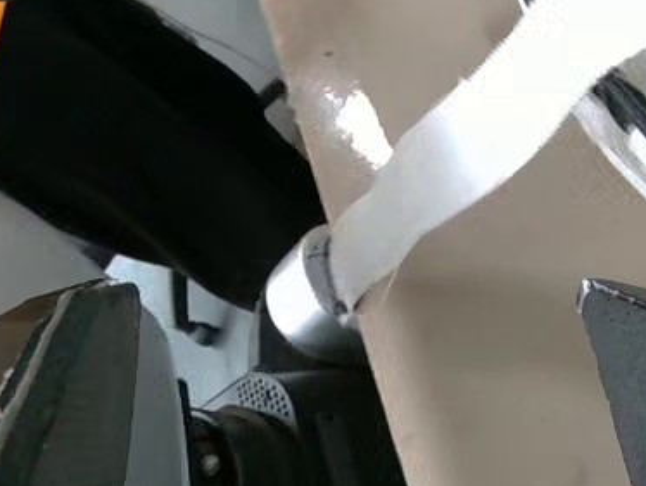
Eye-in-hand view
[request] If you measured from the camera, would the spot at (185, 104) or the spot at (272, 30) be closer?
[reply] the spot at (272, 30)
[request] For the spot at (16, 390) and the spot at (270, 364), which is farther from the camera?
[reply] the spot at (270, 364)
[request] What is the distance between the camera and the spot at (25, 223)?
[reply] 25.1 centimeters
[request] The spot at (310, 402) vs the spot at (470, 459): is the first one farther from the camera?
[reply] yes
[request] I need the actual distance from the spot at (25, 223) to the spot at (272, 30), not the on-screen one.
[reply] 15.1 centimeters
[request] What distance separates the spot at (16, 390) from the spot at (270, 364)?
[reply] 38.5 centimeters
